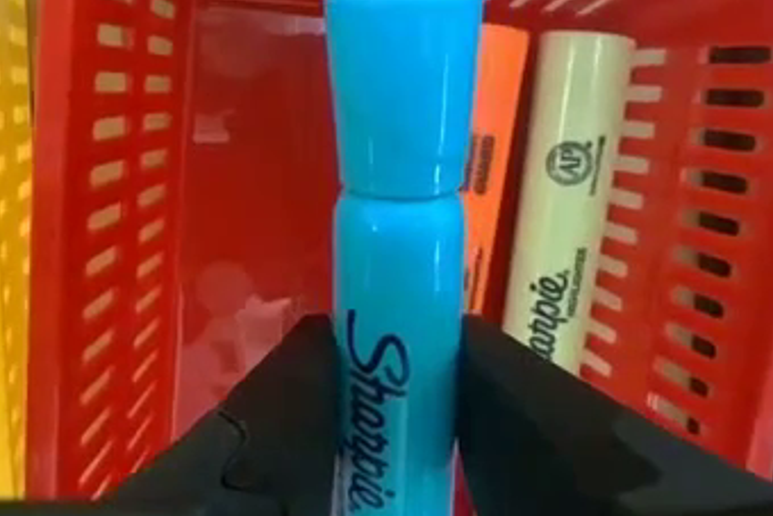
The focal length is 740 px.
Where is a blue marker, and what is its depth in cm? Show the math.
Position in the image: (396, 255)
Edge pixels: (333, 279), (464, 279)
Size in the image = 464 - 333 = 131 px
True size ≈ 1.6 cm
Distance from the camera = focal length × true size / size in the image = 740 × 1.6 / 131 = 9.0 cm
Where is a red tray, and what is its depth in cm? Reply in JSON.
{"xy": [728, 5], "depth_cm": 12.1}
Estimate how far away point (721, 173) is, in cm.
12.5
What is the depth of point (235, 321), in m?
0.160
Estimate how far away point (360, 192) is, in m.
0.088
